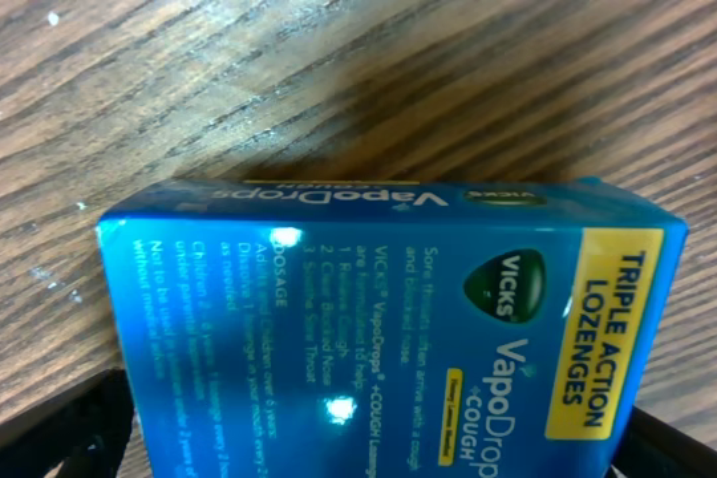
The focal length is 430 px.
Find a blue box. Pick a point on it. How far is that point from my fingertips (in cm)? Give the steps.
Where the fingertips would meet: pixel (329, 395), depth ≈ 9.5 cm
Blue box: pixel (380, 329), depth ≈ 6.1 cm
Forward = object depth - fingertip depth = 6.1 - 9.5 = -3.4 cm
Right of the fingertips ≈ 0.7 cm
Down from the fingertips ≈ -2.2 cm
Straight-line distance = √(forward² + right² + down²) = √((-3.4)² + 0.7² + (-2.2)²) = 4.1 cm
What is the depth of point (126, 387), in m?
0.094
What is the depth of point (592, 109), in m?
0.077
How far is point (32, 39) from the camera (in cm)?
7.7
